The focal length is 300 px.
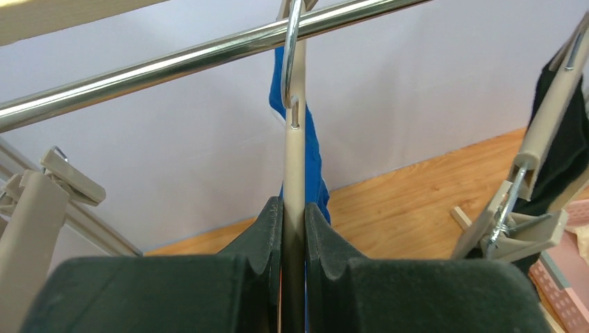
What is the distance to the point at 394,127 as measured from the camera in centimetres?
64.8

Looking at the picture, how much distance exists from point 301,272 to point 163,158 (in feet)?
1.606

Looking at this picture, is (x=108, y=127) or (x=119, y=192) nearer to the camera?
(x=108, y=127)

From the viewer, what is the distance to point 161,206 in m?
0.617

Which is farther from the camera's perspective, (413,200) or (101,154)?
(413,200)

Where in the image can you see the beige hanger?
(294, 159)

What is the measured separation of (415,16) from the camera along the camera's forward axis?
18.75 inches

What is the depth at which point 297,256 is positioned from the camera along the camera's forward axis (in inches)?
4.48

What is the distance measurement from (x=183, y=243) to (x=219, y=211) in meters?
0.128

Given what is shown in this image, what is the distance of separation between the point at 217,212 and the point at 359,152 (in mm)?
348

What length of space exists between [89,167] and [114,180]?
0.044m

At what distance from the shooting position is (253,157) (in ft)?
1.936

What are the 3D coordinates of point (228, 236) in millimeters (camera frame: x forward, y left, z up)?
(704, 168, -157)

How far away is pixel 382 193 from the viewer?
722 millimetres

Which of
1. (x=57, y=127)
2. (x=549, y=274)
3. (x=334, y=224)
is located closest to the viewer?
(x=57, y=127)

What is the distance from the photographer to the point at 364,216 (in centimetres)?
68.9

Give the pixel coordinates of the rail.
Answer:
[173, 62]

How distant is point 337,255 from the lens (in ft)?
0.268

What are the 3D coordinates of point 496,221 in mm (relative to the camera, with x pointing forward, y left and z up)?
(146, -96, -26)
